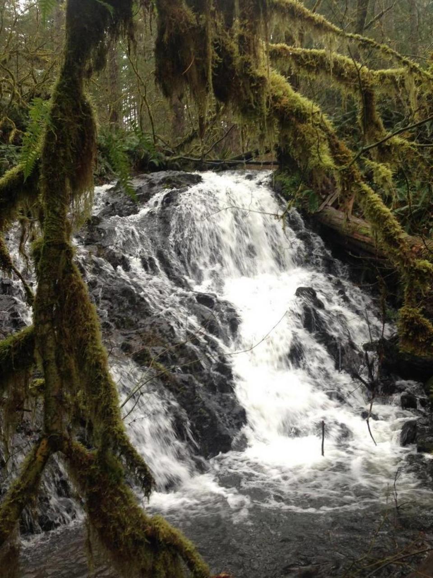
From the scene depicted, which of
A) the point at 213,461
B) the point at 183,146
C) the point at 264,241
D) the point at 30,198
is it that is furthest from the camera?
the point at 183,146

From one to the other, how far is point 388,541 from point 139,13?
4.98m

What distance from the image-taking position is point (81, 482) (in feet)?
6.97

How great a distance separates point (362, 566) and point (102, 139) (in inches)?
167

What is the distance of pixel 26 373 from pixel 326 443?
6008 mm

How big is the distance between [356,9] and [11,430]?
42.4 feet

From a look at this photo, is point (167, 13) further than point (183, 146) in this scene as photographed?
No

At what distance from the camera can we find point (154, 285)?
10.7 m

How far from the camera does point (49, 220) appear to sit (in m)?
2.46

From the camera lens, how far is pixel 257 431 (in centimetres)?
800

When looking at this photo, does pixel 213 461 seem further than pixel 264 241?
No

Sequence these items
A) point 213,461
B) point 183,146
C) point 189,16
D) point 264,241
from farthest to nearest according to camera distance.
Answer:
point 183,146
point 264,241
point 213,461
point 189,16

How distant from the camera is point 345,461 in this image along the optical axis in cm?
709

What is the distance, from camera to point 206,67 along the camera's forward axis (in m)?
2.64

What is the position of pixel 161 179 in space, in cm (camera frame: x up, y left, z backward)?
(304, 153, -1428)

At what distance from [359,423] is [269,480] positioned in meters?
2.27

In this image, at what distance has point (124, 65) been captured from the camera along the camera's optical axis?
14.8 metres

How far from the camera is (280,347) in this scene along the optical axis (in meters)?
9.74

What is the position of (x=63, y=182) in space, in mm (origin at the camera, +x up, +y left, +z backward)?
(520, 744, -2510)

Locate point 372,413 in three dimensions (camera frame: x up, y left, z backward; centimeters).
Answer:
(-206, -259, -854)

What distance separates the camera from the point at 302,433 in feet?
26.2

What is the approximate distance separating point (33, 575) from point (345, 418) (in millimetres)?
5245
